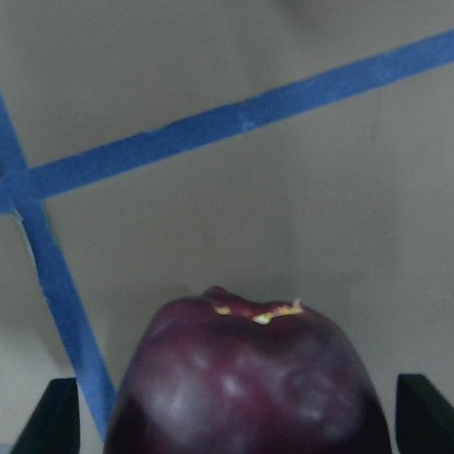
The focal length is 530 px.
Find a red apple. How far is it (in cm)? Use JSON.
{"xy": [236, 383], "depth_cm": 12.7}
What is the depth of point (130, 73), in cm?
15.5
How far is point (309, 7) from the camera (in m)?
0.158
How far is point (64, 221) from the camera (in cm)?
16.2
